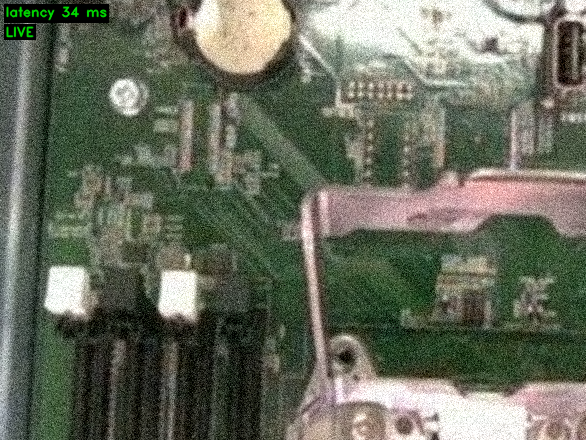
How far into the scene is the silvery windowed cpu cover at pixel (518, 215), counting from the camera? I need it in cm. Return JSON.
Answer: {"estimate_cm": 16.3}
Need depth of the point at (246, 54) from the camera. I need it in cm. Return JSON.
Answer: {"estimate_cm": 16.8}
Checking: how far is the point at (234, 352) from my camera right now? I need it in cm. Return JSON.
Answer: {"estimate_cm": 16.5}
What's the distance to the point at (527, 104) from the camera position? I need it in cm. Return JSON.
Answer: {"estimate_cm": 16.5}
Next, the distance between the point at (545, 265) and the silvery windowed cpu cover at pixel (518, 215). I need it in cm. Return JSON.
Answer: {"estimate_cm": 1.2}
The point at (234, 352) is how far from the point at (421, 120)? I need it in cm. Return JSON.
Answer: {"estimate_cm": 6.0}
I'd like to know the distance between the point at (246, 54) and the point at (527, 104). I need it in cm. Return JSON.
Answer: {"estimate_cm": 5.8}
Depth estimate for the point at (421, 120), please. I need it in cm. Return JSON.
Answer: {"estimate_cm": 16.8}
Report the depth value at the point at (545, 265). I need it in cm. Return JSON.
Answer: {"estimate_cm": 16.2}
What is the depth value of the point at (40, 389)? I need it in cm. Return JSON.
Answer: {"estimate_cm": 17.1}
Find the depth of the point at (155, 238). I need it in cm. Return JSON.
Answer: {"estimate_cm": 17.3}
